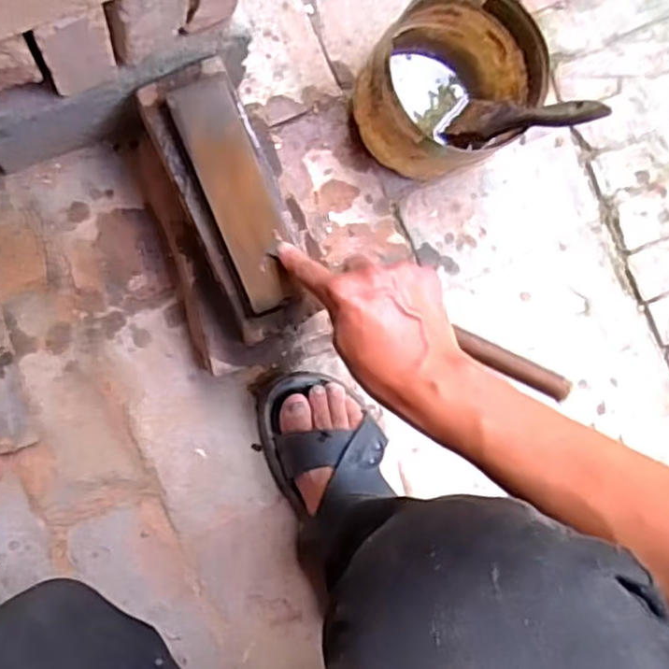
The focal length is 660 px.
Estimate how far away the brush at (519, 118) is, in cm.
59.2
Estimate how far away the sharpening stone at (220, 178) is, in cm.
55.7
